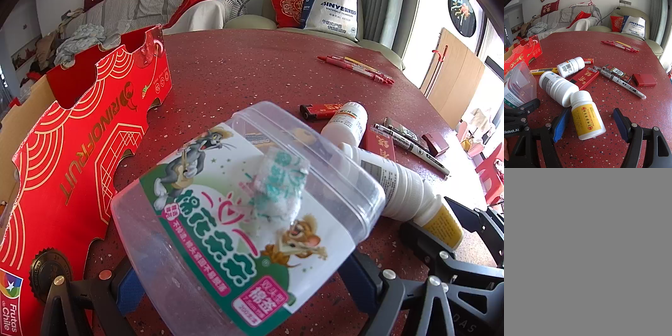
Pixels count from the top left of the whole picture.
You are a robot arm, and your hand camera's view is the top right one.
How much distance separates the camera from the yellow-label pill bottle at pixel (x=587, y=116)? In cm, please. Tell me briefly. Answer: Looks like 8.4 cm.
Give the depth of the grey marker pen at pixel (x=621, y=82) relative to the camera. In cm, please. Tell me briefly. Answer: Roughly 14.8 cm.
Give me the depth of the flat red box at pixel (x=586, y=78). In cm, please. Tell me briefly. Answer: Its depth is about 15.6 cm.
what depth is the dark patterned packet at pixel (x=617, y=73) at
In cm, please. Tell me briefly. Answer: 16.5 cm from the camera.
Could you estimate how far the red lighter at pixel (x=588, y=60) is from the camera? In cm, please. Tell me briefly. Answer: 20.0 cm, roughly.
